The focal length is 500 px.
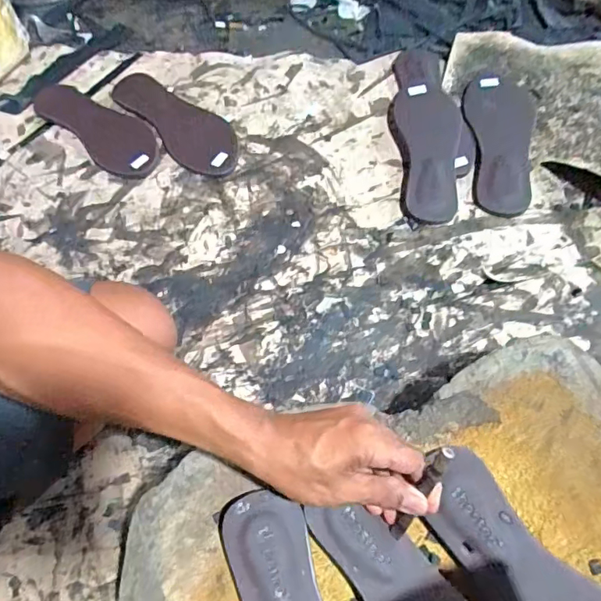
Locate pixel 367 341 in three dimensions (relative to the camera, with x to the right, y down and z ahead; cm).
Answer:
(7.5, 4.6, 56.1)

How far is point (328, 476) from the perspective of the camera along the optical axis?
1.142 feet

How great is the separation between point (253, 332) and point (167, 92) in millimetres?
422

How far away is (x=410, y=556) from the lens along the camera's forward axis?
393mm

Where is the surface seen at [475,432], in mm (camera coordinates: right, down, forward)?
(151, 114, 429)

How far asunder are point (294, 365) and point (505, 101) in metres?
0.488

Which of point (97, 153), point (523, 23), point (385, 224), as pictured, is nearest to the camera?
point (385, 224)

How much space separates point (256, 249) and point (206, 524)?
0.328 metres

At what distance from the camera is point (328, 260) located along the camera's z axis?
613 mm

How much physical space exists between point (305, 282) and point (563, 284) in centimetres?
30.5

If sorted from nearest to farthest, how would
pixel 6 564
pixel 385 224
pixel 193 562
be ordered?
1. pixel 193 562
2. pixel 6 564
3. pixel 385 224

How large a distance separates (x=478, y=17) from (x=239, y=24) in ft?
1.278

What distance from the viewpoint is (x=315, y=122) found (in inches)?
28.10

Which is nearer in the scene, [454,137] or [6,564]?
[6,564]

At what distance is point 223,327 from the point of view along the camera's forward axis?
567 millimetres

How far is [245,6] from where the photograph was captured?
86.7cm

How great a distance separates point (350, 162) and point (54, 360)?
48.9 cm

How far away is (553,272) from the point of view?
0.593 metres

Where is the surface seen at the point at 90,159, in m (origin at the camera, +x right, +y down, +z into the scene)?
(-0.294, -0.197, 0.698)

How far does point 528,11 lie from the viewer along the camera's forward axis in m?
0.793

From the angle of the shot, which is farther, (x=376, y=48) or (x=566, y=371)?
(x=376, y=48)

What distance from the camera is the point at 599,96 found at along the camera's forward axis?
2.227 feet

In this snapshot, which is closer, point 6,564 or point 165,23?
point 6,564
